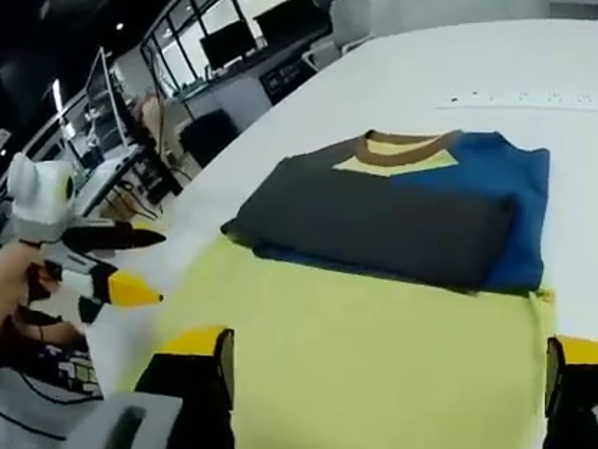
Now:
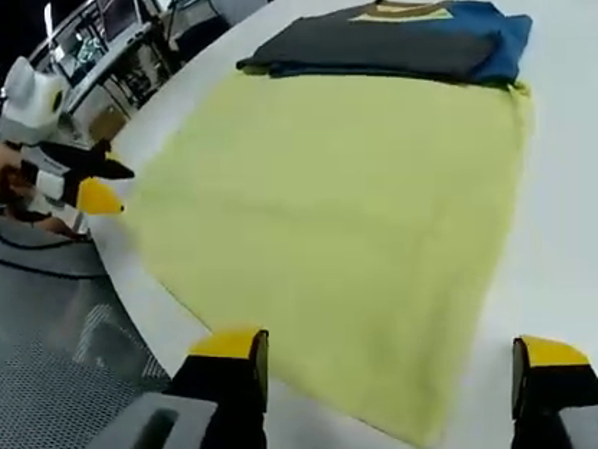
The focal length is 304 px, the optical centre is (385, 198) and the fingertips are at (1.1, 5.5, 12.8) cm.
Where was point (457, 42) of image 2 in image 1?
[464, 221]
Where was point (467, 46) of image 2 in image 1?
[477, 230]
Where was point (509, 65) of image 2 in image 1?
[530, 258]
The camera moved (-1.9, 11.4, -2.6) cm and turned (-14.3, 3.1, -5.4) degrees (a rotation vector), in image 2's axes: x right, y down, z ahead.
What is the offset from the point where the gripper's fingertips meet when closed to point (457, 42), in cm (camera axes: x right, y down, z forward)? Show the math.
In image 1: (464, 221)
Lens distortion: too large to triangulate
Depth by eye: about 26.4 cm
Right of the camera: about 7.1 cm
Down from the camera: about -15.4 cm
Offset = (right, down, depth) - fingertips = (7.1, -15.4, 26.4) - (1.1, 5.5, 12.8) = (6.0, -20.9, 13.6) cm
If I closed now, would that point be between the fingertips? no
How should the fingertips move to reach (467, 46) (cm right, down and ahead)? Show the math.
In image 1: (477, 230)
Lens distortion: too large to triangulate
Depth by eye: about 25.6 cm
Right of the camera: about 7.9 cm
Down from the camera: about -14.5 cm
Offset = (right, down, depth) - fingertips = (7.9, -14.5, 25.6) - (1.1, 5.5, 12.8) = (6.8, -20.0, 12.8) cm
If I closed now, would that point be between the fingertips? no
